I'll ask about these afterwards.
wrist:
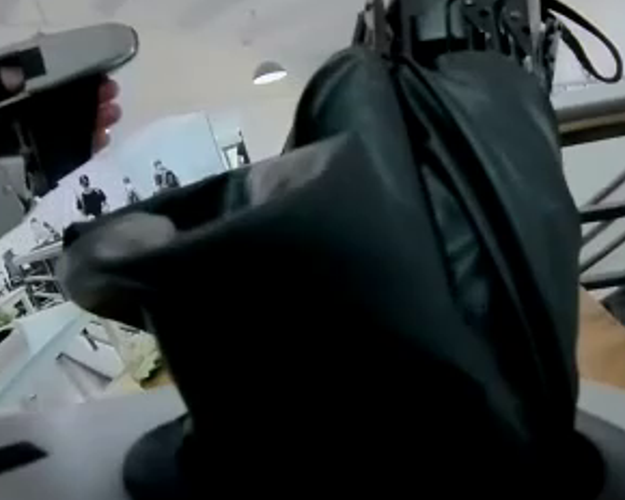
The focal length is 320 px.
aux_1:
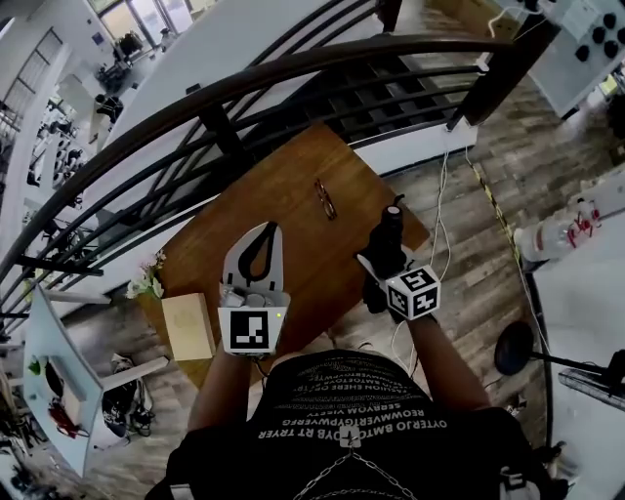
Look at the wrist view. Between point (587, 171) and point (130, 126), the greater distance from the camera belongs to point (130, 126).
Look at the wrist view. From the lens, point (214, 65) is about 5.4 m away.
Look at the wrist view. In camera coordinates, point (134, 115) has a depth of 5.6 m.
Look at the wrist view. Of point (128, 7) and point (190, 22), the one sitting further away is point (190, 22).
